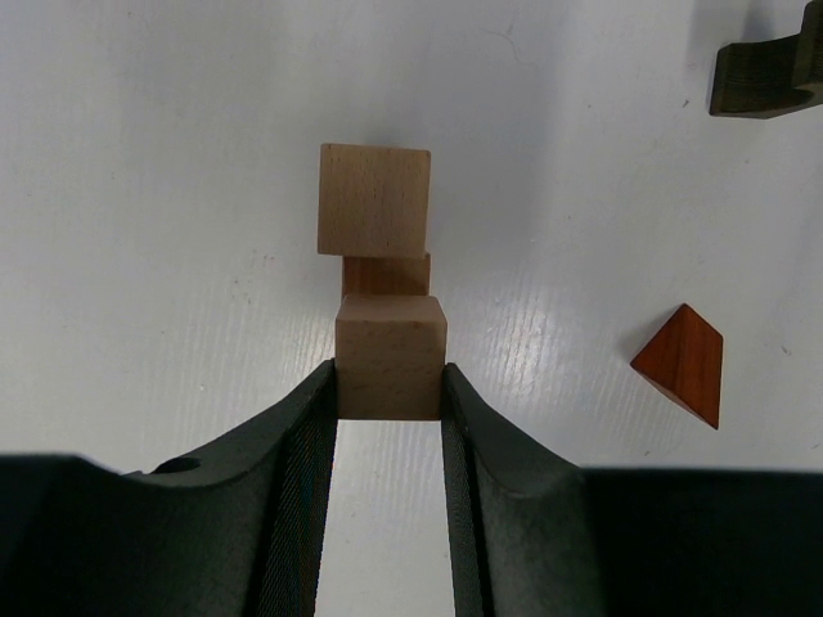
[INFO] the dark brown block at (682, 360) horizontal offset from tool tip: right: 131 mm
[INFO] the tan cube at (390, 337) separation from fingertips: 14 mm
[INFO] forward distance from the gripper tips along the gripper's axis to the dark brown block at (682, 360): 50 mm
